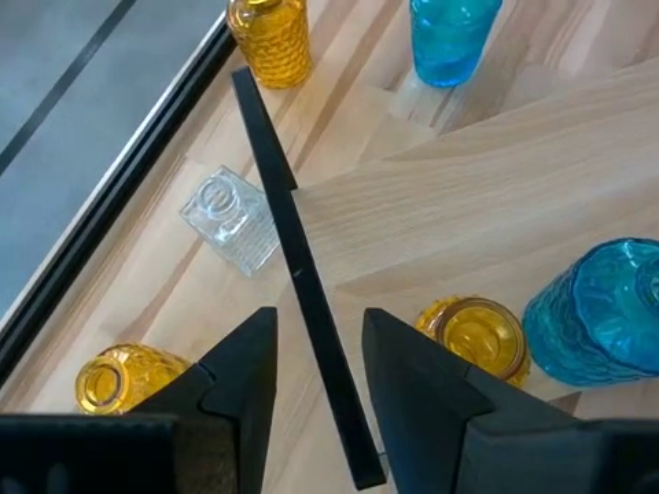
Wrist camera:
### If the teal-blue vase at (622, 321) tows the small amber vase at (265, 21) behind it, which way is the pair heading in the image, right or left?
right

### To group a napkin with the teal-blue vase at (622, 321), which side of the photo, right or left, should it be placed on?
right

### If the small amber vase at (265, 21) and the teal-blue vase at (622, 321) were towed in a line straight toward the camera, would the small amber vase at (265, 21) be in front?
no

